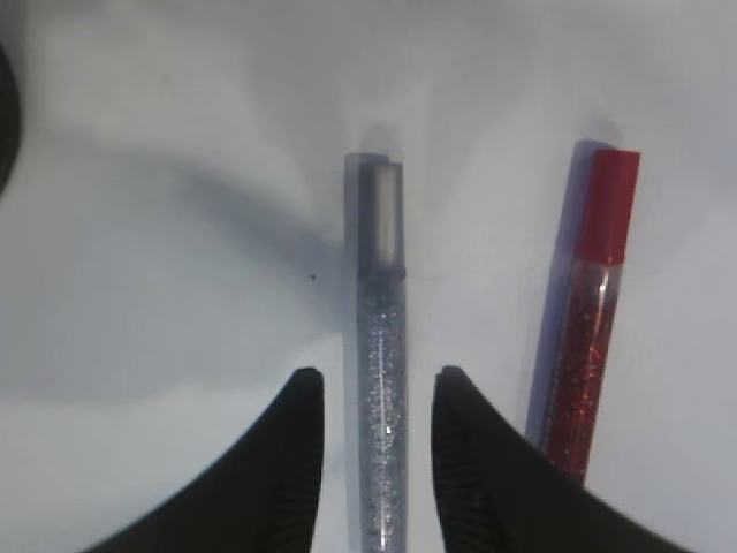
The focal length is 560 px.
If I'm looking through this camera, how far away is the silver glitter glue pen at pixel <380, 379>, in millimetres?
165 mm

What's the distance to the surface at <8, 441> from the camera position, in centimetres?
16.2 cm

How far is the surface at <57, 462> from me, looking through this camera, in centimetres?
16.4 cm

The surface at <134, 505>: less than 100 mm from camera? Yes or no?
no

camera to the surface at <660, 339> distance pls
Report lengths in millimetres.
183 mm

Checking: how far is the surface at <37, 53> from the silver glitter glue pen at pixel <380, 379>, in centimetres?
12.5 cm

